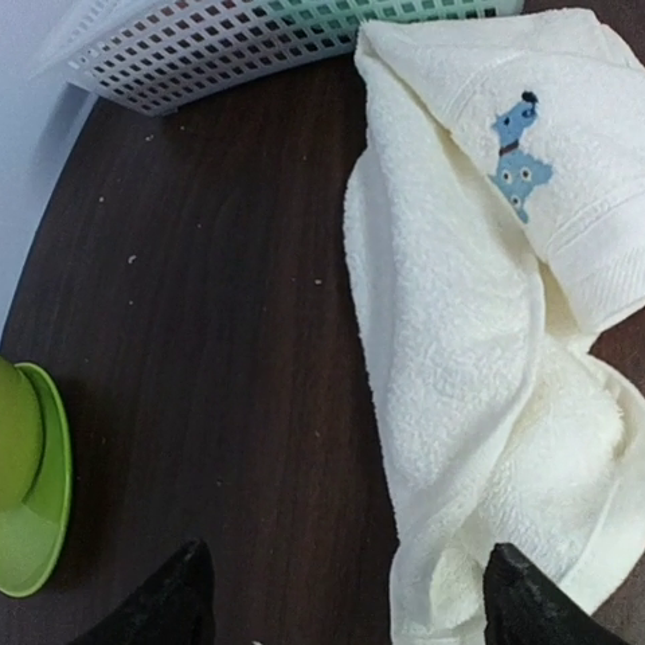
1. 1.5 inches forward along the gripper axis — would that still leave it short of the towel near (534, 194)? Answer yes or no.
yes
2. Need the left-right offset of the towel near (534, 194) wrt the fingertips. Use a full sentence.
With respect to the gripper tips, the lateral displacement of the towel near (534, 194) is 2.4 inches right.
